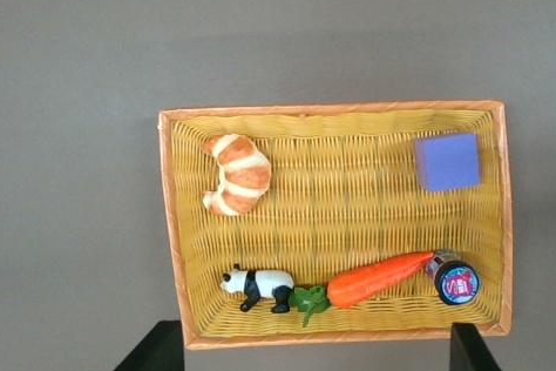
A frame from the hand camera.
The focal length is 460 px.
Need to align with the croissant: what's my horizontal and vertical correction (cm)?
left: 10.8 centimeters and up: 4.3 centimeters

